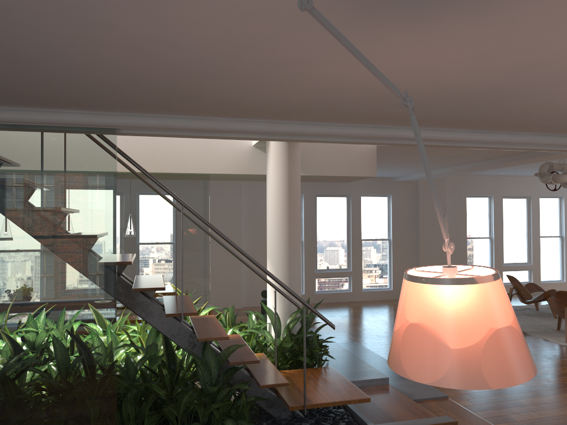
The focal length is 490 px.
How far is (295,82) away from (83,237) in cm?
147

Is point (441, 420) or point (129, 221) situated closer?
point (441, 420)

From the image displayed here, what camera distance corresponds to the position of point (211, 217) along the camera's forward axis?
980cm

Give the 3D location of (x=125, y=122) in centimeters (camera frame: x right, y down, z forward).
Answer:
(-86, -49, 267)

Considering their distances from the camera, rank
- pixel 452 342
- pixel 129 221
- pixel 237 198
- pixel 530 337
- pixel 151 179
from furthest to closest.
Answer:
pixel 237 198 → pixel 530 337 → pixel 129 221 → pixel 151 179 → pixel 452 342

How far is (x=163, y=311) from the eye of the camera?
10.8 feet

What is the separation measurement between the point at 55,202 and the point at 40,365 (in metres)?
0.88

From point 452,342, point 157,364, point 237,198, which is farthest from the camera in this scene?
point 237,198

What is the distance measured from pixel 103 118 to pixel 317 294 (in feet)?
27.3

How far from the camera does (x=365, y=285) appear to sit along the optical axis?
10.9m

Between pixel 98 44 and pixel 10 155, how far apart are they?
1.31 metres

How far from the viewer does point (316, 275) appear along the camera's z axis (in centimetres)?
1048

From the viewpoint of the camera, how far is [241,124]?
2.83m

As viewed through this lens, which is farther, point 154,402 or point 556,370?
point 556,370

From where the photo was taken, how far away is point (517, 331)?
1.14 meters

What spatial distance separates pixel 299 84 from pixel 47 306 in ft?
5.87

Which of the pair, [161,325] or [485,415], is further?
[485,415]

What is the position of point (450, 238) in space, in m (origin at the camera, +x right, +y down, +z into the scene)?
(3.86, 0.61, 11.35)

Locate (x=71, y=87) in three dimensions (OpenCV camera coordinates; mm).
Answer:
(-928, -547, 2151)

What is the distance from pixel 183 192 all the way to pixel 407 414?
122 inches

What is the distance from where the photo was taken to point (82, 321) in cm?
269

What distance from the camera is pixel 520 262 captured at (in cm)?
1193

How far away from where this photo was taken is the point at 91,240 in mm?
2706
